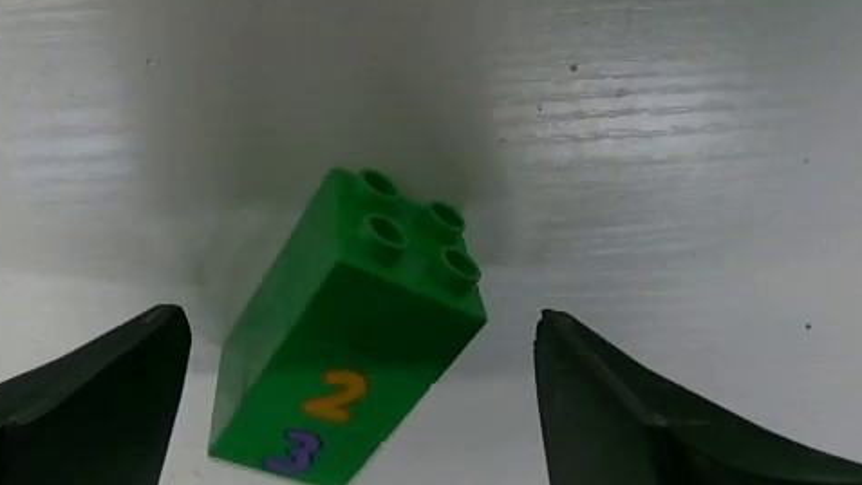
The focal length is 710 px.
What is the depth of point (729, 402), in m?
0.196
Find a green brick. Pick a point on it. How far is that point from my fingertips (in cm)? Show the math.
Where the fingertips would meet: pixel (348, 325), depth ≈ 14.9 cm
Green brick: pixel (347, 326), depth ≈ 12.7 cm
Ahead = object depth - fingertip depth = 12.7 - 14.9 = -2.2 cm
Right of the fingertips ≈ 0.1 cm
Down from the fingertips ≈ -0.2 cm
Distance = √(ahead² + right² + down²) = √((-2.2)² + 0.1² + (-0.2)²) = 2.2 cm
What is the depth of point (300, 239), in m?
0.143
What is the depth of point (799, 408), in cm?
20.0
